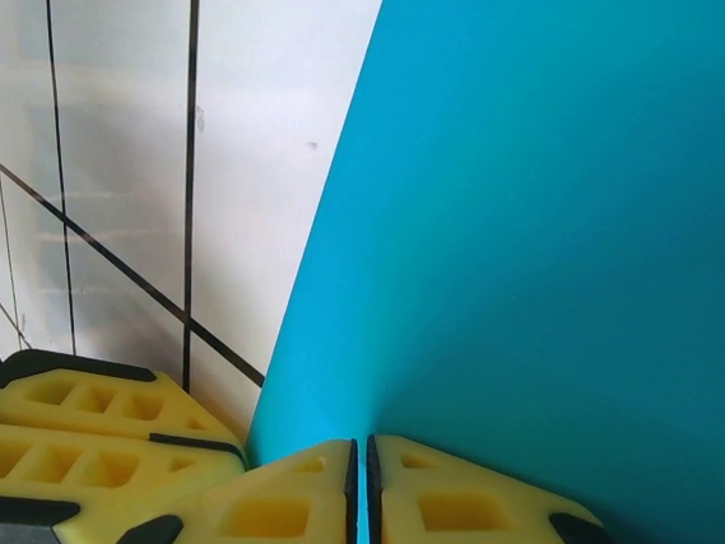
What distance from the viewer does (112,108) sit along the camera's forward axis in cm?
15.2

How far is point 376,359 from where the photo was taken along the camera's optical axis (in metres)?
0.090

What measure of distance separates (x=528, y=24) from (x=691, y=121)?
0.022 m

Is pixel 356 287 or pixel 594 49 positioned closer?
pixel 594 49

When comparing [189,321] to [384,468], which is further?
[189,321]

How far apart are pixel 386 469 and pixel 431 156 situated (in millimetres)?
47

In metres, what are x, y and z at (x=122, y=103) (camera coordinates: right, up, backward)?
(-0.071, 0.050, -0.147)

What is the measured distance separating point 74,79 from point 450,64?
0.501ft

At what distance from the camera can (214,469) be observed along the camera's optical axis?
0.115m

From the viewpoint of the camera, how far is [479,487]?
0.230 ft

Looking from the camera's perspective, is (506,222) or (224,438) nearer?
(506,222)

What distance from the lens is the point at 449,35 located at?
0.069 metres

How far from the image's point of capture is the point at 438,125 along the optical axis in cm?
7.3

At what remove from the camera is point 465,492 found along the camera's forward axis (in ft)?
0.228

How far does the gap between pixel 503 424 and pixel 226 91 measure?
88 mm

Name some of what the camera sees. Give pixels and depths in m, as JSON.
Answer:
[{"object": "paper", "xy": [558, 222], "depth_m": 0.063}]

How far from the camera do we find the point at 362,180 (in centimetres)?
8.5

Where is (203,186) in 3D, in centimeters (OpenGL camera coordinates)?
(-3.9, 2.1, -12.3)
